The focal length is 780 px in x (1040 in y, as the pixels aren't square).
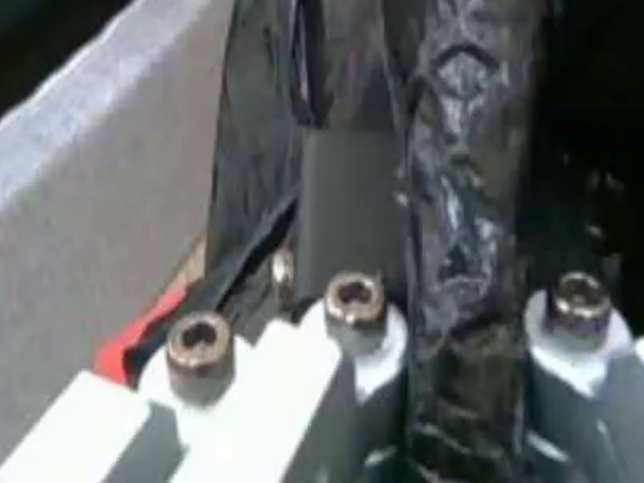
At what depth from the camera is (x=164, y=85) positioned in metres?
0.588

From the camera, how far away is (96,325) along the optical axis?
23.31 inches

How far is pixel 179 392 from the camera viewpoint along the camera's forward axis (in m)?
0.094

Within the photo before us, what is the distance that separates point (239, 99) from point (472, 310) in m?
0.080

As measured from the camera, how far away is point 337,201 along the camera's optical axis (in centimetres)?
11.2

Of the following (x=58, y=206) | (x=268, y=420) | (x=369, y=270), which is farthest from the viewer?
(x=58, y=206)

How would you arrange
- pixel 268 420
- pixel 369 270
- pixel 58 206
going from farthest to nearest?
pixel 58 206 > pixel 369 270 > pixel 268 420

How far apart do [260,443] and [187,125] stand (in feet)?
1.844

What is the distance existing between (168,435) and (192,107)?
0.551 m

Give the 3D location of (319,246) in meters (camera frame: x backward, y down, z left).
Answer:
(-0.110, 0.000, 0.000)

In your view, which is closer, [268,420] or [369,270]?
[268,420]

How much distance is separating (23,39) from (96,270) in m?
0.136

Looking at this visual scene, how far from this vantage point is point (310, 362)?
0.286 ft

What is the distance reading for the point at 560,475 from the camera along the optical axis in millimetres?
100

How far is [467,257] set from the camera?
0.309 ft

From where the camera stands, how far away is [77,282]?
0.560 meters

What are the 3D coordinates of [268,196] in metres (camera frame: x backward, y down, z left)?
(-0.146, -0.007, 0.010)

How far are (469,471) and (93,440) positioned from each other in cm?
4.2

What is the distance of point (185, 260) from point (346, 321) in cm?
58.1

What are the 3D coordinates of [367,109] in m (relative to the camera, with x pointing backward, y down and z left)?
(-0.126, -0.016, -0.008)

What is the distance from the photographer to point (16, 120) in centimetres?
51.1

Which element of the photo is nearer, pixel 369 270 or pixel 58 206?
pixel 369 270
